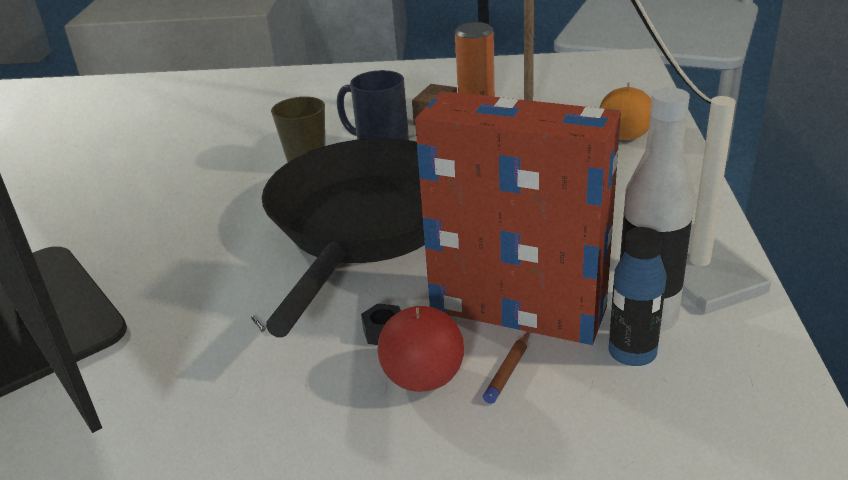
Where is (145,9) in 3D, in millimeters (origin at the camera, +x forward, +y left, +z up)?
(2528, 854, 707)

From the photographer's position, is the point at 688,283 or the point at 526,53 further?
the point at 526,53

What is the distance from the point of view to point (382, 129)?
106.2 centimetres

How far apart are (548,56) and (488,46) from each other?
11.24 inches

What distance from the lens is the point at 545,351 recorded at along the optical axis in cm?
77.3

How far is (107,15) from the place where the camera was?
250.3 cm

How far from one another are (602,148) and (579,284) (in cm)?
14.0

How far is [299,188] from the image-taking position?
3.371 feet

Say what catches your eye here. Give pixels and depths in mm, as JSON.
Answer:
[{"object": "bottle", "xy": [664, 193], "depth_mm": 705}]

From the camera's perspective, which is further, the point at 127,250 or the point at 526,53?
the point at 526,53

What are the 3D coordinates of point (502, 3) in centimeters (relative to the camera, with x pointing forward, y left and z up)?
(368.3, -35.1, 105.7)

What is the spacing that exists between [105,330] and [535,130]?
0.473 meters

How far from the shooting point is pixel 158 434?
717 millimetres

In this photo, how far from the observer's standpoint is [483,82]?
1.145m

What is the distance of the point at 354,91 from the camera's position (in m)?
1.048

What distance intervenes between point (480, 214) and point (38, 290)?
0.368 m

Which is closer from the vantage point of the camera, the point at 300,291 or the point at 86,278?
the point at 300,291

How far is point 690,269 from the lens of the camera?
2.752ft
